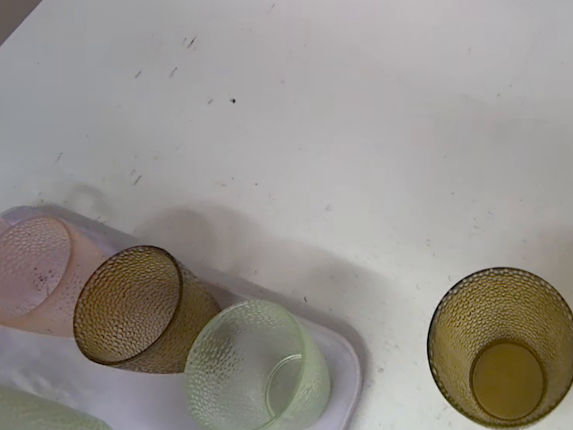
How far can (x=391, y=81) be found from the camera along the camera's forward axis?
46.8 centimetres

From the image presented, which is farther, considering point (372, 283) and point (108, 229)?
point (108, 229)

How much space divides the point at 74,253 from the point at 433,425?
26.6 centimetres

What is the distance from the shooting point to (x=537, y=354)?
0.31 m

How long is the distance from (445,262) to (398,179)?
0.08m

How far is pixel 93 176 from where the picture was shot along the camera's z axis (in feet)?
1.83

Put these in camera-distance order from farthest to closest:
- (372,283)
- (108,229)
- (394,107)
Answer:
(108,229) → (394,107) → (372,283)

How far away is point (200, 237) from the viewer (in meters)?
0.48

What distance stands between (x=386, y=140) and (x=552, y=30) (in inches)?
6.92

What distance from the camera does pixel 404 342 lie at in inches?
14.29

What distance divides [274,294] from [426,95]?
0.20 m

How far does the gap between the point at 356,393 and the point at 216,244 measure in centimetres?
17.4

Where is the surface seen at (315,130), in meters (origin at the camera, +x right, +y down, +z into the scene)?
(0.030, -0.070, 0.478)

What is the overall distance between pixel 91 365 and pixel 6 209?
0.20 m

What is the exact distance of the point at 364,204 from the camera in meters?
0.42

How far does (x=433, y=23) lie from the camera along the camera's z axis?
479 mm

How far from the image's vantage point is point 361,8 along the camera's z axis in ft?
1.71

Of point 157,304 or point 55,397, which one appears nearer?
point 157,304

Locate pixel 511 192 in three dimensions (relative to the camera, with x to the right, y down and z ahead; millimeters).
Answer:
(173, -16, 376)

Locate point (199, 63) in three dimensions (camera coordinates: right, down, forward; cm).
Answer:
(-7.8, -14.2, 57.3)

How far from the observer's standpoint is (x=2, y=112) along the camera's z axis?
0.65 metres

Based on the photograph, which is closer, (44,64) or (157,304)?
(157,304)

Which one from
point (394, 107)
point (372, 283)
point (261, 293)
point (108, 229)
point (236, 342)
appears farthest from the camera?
point (108, 229)
